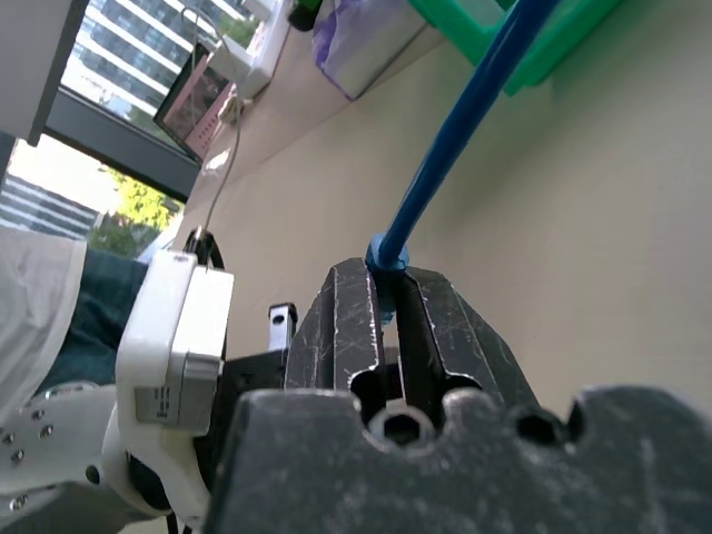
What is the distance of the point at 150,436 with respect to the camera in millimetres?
122

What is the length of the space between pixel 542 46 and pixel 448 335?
0.559 feet

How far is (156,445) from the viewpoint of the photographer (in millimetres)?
125

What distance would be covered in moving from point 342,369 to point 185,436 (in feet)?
0.298

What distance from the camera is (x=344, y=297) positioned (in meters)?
0.076

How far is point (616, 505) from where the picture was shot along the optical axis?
0.036 meters

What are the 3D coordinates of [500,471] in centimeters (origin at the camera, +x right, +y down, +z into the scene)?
(1.4, 1.9, 4.0)

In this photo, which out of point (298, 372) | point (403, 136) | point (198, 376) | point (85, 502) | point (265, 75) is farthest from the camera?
point (265, 75)

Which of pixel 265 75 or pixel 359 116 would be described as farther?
pixel 265 75

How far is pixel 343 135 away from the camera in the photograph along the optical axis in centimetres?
36.3

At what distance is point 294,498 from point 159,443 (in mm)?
102

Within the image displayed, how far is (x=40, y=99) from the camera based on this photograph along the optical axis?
2.873 ft

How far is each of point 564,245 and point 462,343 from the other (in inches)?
4.97

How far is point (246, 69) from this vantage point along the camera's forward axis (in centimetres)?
59.2

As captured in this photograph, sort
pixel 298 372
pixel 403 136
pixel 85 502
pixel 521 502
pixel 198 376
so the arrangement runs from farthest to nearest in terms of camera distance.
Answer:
pixel 403 136
pixel 85 502
pixel 198 376
pixel 298 372
pixel 521 502

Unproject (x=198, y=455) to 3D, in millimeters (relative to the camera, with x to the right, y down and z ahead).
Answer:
(-49, 60, 139)

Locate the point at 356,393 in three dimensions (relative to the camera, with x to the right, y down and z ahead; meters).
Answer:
(0.001, 0.018, 0.062)

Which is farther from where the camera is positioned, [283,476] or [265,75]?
[265,75]

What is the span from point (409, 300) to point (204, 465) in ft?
0.328

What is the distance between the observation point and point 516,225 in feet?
0.635

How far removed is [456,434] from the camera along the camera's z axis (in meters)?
0.044

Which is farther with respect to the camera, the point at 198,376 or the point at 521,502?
the point at 198,376

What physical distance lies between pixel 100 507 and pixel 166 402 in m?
0.088
